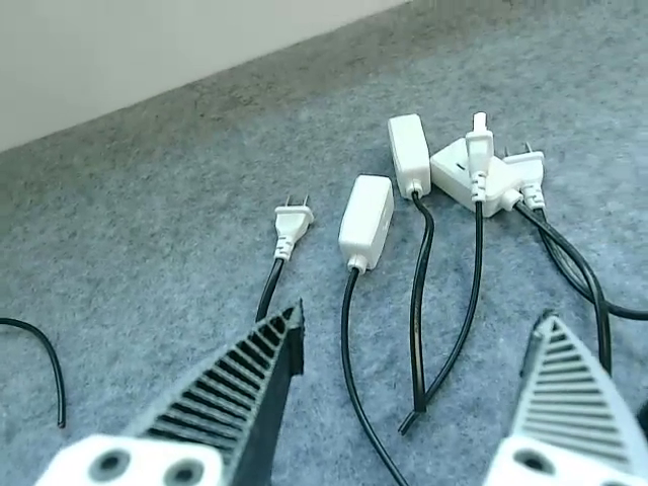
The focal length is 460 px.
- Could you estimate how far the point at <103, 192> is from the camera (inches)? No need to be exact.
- Around 14 inches.
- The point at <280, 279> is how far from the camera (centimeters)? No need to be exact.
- Its depth is about 27 centimeters.
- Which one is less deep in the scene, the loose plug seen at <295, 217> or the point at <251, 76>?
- The loose plug seen at <295, 217>.
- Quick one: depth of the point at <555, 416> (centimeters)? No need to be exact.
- The camera is 8 centimeters from the point at <555, 416>.
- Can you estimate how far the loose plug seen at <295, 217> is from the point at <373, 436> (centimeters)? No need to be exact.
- Straight line: 13 centimeters.
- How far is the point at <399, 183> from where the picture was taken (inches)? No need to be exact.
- 11 inches from the camera.
